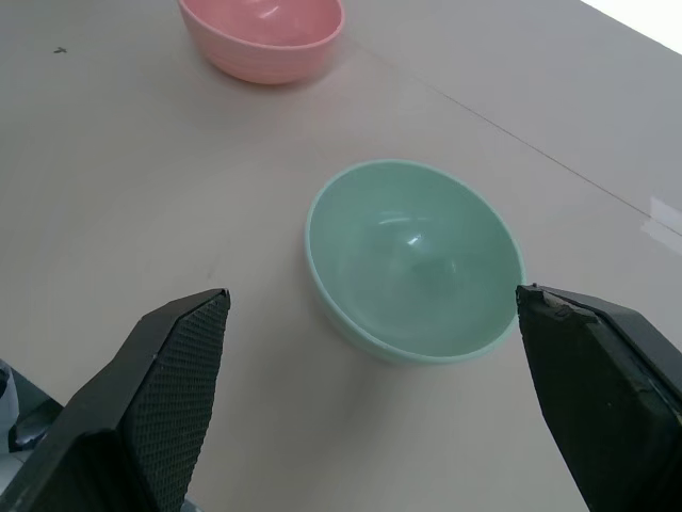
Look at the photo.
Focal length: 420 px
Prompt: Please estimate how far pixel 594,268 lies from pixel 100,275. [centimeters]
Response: 35.5

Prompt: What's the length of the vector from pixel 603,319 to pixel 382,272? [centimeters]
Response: 19.8

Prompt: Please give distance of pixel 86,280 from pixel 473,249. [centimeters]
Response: 23.2

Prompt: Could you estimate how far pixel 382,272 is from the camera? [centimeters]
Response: 27.0

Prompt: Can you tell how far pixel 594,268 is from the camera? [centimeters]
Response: 33.3

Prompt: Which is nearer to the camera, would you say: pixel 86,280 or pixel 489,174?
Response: pixel 86,280

